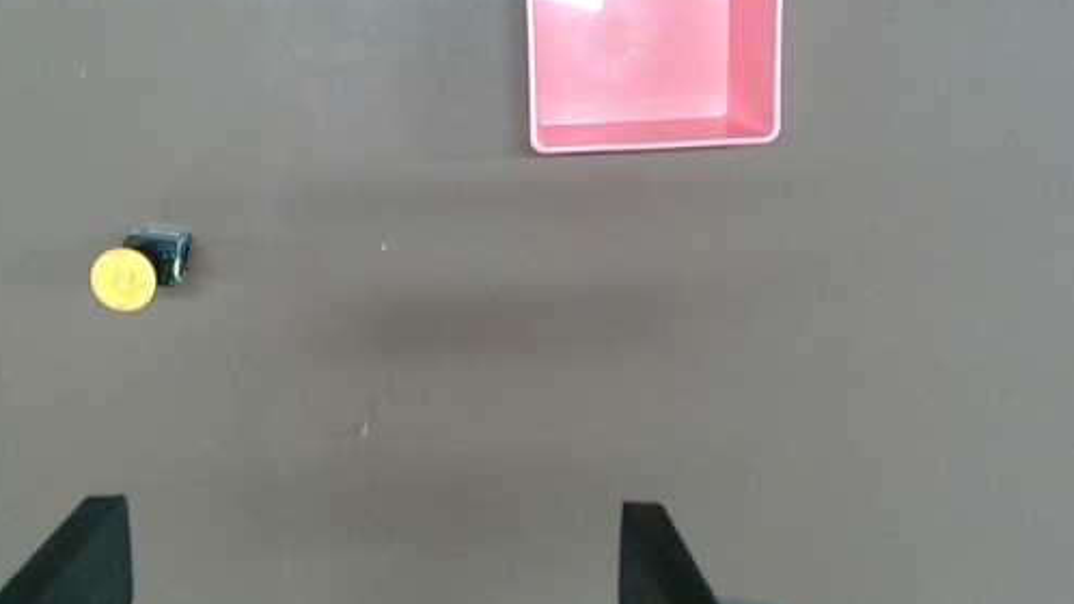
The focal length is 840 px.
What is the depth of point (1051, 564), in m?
0.605
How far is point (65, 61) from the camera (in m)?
0.553
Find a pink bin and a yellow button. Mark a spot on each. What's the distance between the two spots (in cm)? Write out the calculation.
Pink bin: pixel (652, 44), depth ≈ 54.1 cm
Yellow button: pixel (124, 275), depth ≈ 50.4 cm
Difference in the image plane ≈ 36.1 cm
Depth difference = 54.1 − 50.4 = 3.7 cm
Total distance = √(difference in the image plane² + depth difference²) = √(36.1² + 3.7²) = 36.3 cm
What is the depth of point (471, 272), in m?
0.574
